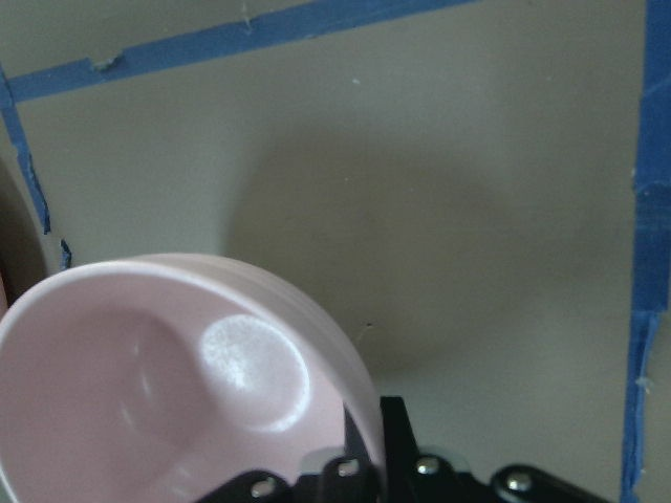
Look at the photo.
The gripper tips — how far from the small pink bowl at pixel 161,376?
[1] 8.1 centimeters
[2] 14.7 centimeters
[1]
